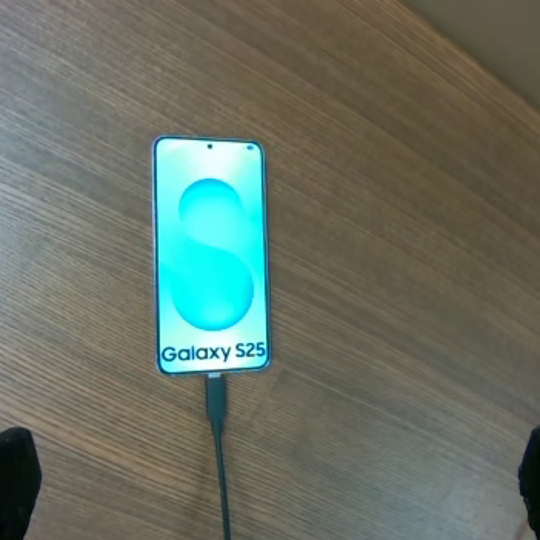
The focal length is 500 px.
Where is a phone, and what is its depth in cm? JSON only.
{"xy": [210, 170], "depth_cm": 32.0}
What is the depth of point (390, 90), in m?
0.372
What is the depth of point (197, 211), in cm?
31.8
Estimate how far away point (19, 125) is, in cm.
29.3
